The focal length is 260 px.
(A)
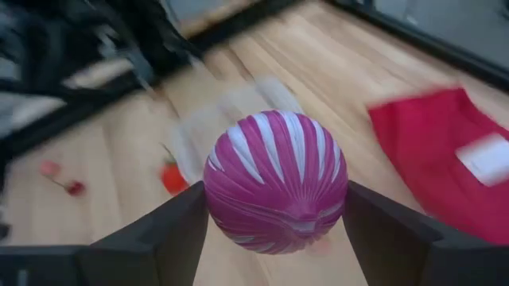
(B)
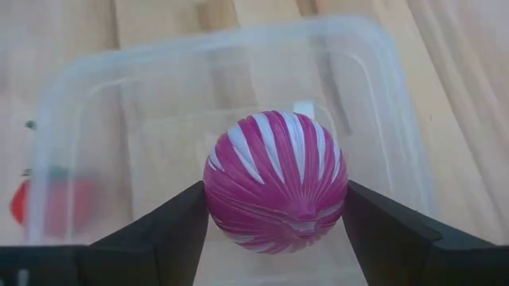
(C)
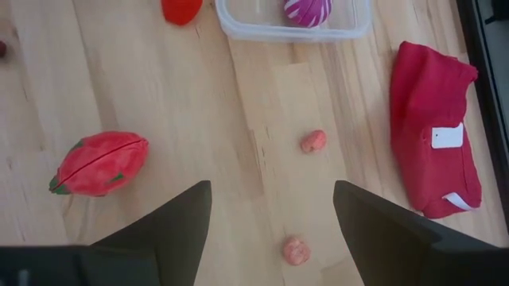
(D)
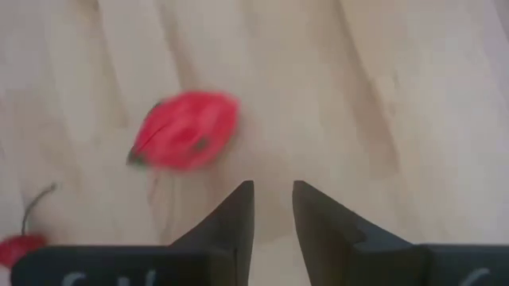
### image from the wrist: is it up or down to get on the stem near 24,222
down

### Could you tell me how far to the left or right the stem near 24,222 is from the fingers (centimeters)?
left: 18.5 centimetres

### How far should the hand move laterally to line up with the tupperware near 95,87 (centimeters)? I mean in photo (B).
left: 12.4 centimetres

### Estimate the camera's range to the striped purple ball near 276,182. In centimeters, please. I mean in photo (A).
about 8.4 centimetres

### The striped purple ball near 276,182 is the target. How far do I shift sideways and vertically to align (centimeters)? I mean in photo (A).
left: 0.3 centimetres and up: 1.5 centimetres

